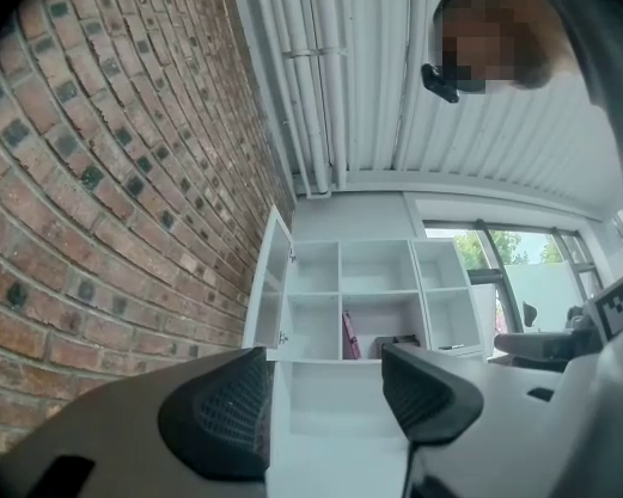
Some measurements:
> Report the depth value at pixel (480, 258). A rough figure will do.
~1467 millimeters
> Estimate the true distance between pixel (420, 265) and pixel (389, 330). A rough figure will do.
~484 millimeters
> Distance of pixel (316, 204) relative to pixel (252, 206)? A rough figure will do.
~885 millimeters
> Pixel (316, 204) — depth? A rough figure will do.
~1658 millimeters
> Need depth of pixel (420, 265) from the camera. A rough figure will do.
~1065 millimeters
> Camera distance of pixel (252, 206)? A rough figure will do.
~861 millimeters
